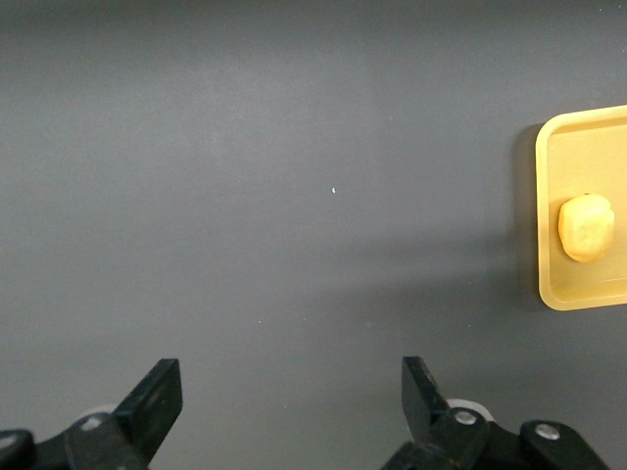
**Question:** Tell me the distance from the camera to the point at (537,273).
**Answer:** About 53.6 centimetres

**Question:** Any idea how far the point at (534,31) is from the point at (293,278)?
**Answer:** About 44.9 centimetres

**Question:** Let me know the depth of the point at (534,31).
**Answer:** About 47.7 centimetres

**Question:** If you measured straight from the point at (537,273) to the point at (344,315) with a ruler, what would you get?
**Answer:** About 28.1 centimetres

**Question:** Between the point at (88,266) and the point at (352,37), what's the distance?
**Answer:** About 48.0 centimetres

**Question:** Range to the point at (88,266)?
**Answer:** About 54.2 centimetres

